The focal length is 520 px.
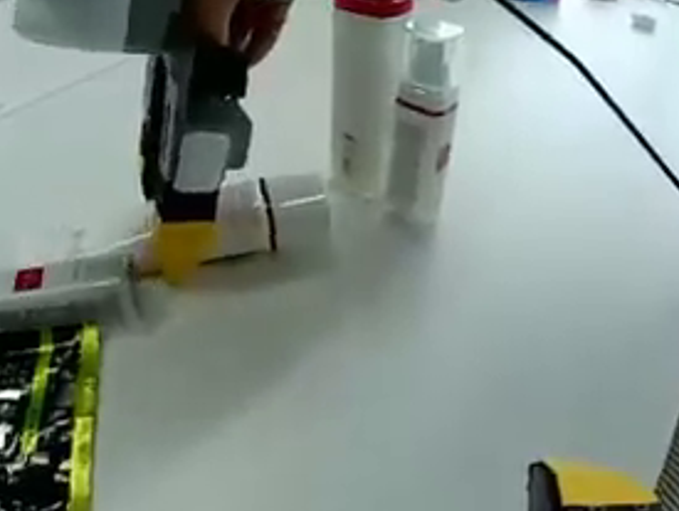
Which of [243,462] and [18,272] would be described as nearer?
[243,462]

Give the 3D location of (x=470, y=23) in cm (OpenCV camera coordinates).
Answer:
(19.1, -31.1, 65.5)

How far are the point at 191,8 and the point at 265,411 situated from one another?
0.170 m

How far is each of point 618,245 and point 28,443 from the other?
1.187 ft

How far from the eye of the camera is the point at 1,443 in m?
0.185

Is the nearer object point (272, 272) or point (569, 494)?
point (569, 494)

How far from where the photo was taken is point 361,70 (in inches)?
10.97

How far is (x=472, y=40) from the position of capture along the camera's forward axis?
23.50 inches

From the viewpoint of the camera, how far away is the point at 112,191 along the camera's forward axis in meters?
0.332

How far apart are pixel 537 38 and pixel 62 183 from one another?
610mm

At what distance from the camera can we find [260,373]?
236 millimetres

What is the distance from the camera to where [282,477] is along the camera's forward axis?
199 mm

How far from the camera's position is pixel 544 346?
0.258m

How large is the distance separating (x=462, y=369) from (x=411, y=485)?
6.6cm

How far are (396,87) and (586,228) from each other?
164 millimetres

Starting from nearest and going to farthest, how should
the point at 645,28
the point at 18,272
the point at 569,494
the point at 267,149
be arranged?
1. the point at 569,494
2. the point at 18,272
3. the point at 267,149
4. the point at 645,28

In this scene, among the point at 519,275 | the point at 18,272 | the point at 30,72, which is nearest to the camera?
the point at 18,272

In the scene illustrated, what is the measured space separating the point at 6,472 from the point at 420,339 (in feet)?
0.666

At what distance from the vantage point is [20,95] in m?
0.449

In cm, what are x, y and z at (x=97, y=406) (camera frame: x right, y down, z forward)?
(-10.7, 7.0, 21.2)

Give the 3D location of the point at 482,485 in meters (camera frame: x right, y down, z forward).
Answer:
(0.064, 0.095, 0.201)

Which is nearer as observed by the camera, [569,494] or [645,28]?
[569,494]

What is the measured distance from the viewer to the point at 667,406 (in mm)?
230
